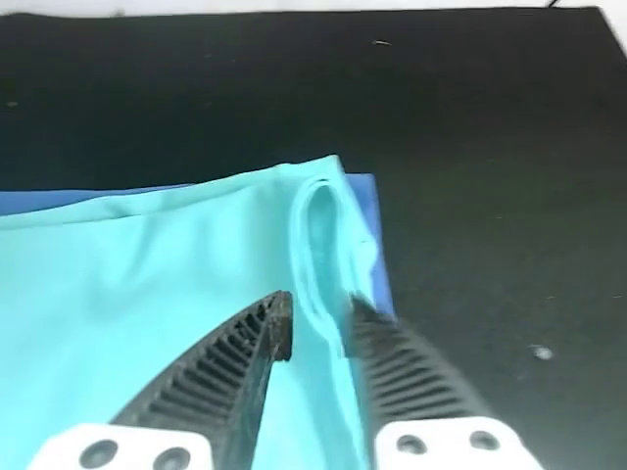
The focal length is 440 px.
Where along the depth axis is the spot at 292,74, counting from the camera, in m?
I'd say 0.268 m.
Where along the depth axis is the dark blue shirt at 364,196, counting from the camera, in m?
I'd say 0.247 m.
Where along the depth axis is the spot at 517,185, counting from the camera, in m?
I'd say 0.270 m.
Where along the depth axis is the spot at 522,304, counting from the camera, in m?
I'd say 0.242 m.
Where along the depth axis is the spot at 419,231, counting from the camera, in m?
I'd say 0.246 m.
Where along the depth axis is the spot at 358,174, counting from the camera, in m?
I'd say 0.251 m.
